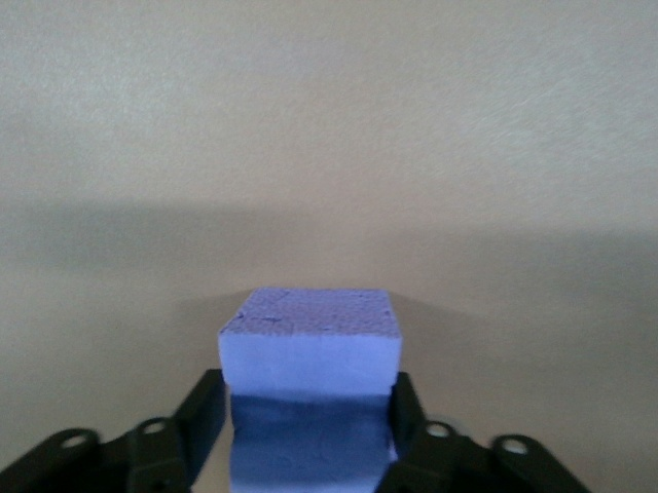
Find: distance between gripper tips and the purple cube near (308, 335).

4.7 centimetres

